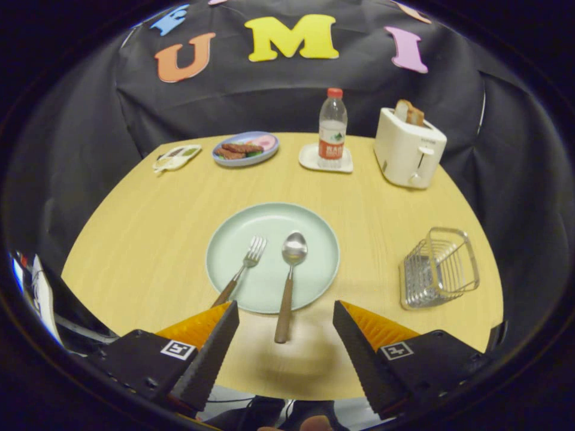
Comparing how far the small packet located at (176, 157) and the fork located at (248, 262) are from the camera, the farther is the small packet.
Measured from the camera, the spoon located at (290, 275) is 25 cm away.
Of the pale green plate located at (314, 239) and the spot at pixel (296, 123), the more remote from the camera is the spot at pixel (296, 123).
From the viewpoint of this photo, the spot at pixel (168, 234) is 33 cm away.
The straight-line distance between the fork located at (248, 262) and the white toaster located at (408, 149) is 38 cm.
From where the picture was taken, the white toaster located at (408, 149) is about 31 cm away.
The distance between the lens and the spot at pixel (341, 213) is 35 cm.
